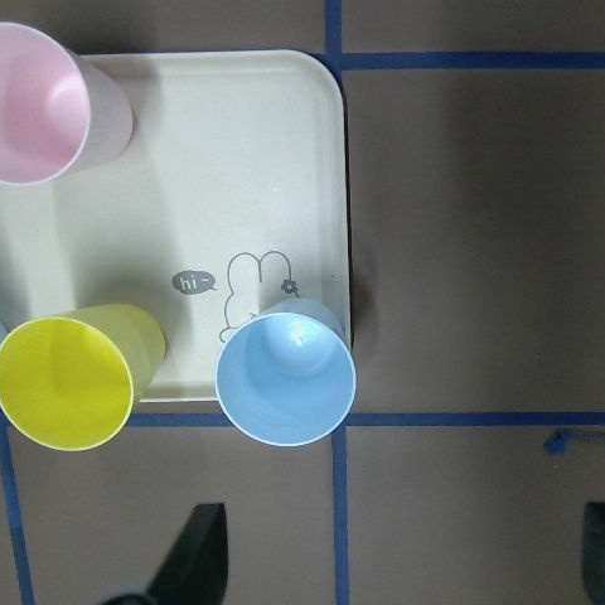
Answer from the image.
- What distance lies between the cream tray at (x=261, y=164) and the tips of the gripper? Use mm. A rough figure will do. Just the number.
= 268
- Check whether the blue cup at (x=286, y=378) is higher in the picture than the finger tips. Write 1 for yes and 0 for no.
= 1
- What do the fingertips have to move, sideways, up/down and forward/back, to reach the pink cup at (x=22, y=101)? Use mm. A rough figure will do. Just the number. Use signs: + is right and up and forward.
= [-210, 154, 191]
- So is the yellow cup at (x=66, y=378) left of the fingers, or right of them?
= left
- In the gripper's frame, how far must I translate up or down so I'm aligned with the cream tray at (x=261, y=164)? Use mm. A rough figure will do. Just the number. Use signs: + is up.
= 122
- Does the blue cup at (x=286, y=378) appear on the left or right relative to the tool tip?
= left
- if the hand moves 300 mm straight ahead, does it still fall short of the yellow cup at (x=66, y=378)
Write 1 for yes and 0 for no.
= 0
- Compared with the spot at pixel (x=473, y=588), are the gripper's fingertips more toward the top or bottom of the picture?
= top
